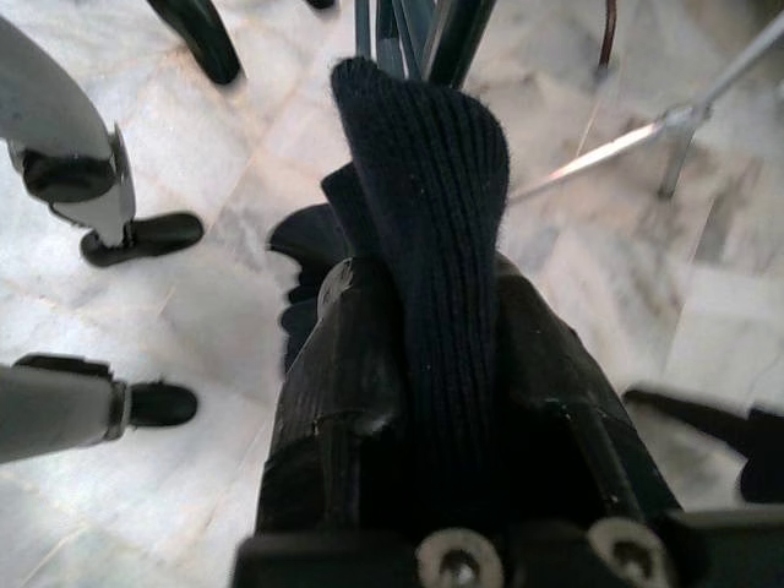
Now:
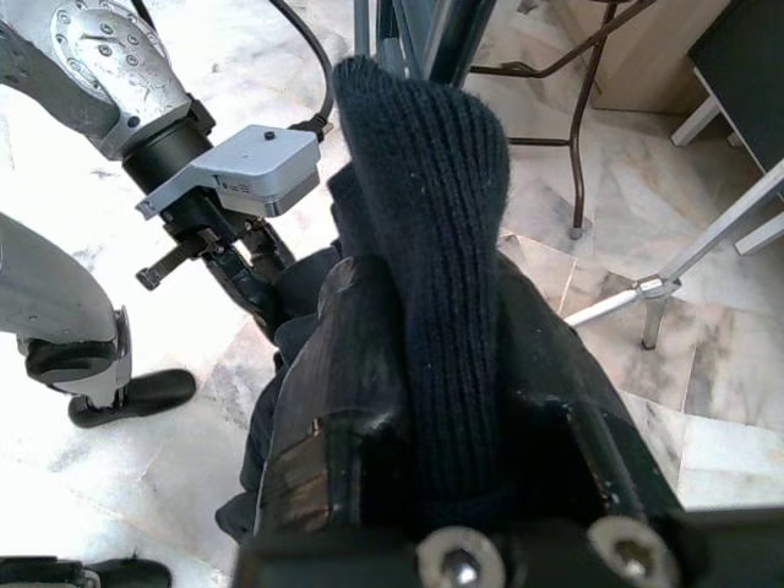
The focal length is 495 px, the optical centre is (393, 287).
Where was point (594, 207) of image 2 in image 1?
[625, 42]
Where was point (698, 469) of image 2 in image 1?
[699, 314]
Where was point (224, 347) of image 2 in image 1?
[230, 190]
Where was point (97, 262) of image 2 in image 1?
hidden
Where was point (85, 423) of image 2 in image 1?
[98, 262]
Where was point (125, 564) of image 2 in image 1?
[153, 387]
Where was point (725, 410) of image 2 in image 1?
[736, 259]
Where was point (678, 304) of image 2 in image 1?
[702, 151]
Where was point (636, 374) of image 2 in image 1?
[649, 223]
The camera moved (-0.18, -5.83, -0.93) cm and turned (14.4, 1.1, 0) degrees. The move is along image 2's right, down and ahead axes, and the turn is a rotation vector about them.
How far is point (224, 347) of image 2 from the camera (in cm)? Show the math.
Match in image 1: (230, 190)
Lens distortion: small
Without the rotation = (230, 190) rotated by (-14.4, -1.1, 0) degrees = (222, 315)
Parallax in y = 315 - 347 = -32 px
Pixels from centre = 315 - 287 = 28 px
Depth = (focal length * move down - pixels from centre * move ahead) / parallax = (495 * (-5.83) - 28 * (-0.93)) / (-32) = (-2885.85 - (-26.04)) / (-32) = -2859.81 / (-32) = 89.4 cm
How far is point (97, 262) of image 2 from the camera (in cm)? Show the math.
Match in image 1: hidden, so can't triangulate
Depth by eye: about 91.6 cm
